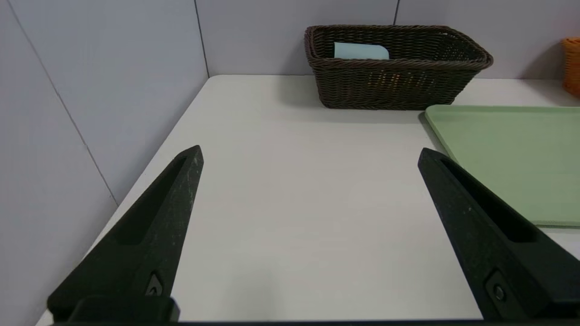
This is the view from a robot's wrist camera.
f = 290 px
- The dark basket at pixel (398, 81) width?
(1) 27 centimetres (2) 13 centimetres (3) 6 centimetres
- 1
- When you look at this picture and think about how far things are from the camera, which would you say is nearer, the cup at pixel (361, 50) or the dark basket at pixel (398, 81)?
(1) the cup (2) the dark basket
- 2
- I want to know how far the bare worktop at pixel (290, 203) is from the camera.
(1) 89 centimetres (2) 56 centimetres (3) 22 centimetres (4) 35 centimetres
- 4
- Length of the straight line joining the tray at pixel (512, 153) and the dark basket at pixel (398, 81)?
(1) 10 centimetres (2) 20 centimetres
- 2
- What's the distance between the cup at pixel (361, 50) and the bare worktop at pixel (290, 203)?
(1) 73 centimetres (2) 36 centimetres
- 2
